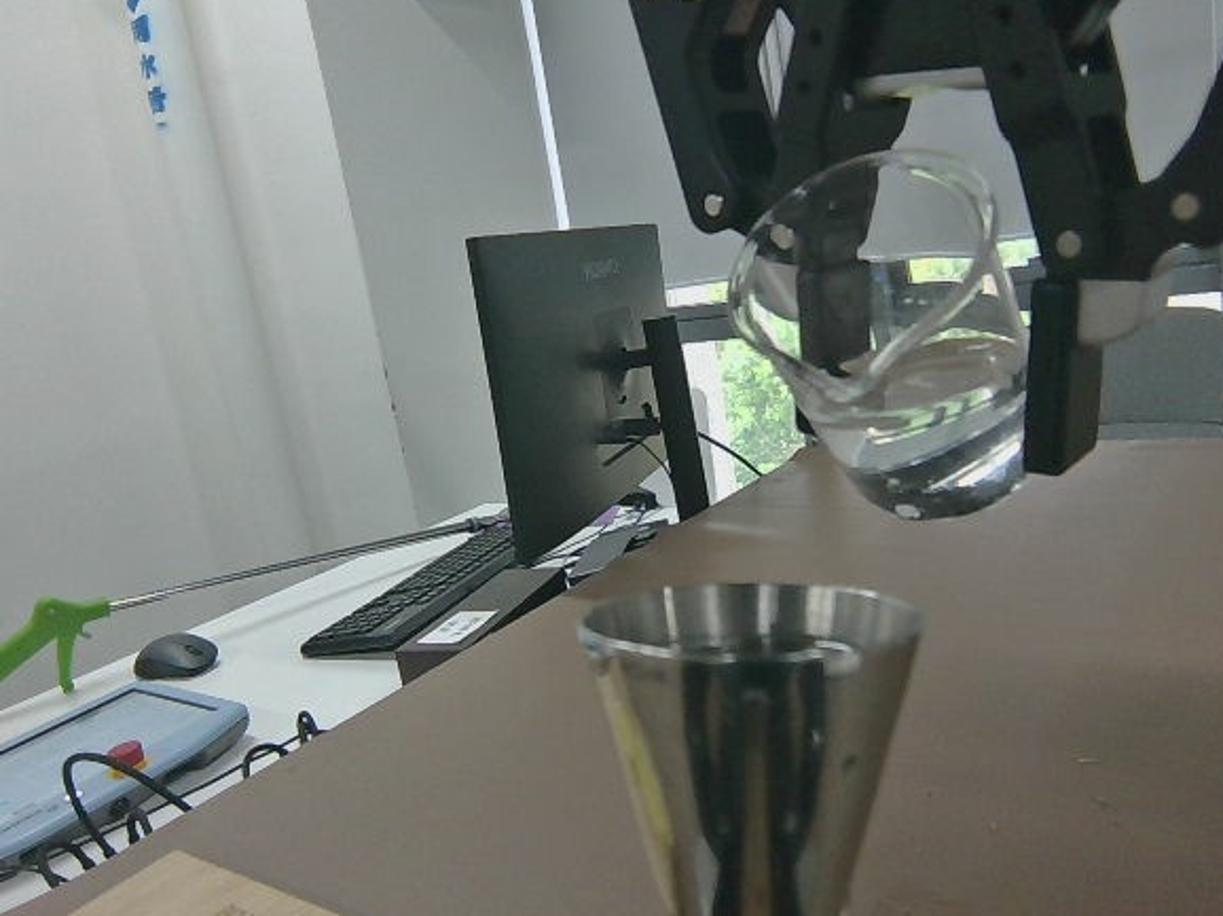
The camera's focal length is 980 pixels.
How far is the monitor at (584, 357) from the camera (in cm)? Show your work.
Real size: about 31.3 cm
Opposite edges: (564, 232), (609, 507)
Apparent size = sqrt((609 - 564)^2 + (507 - 232)^2) = 279 px
Distance = focal length * real size / apparent size = 980 * 31.3 / 279 = 109.9 cm
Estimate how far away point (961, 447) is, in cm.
19.4
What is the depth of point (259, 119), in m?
2.378
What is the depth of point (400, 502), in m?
2.486
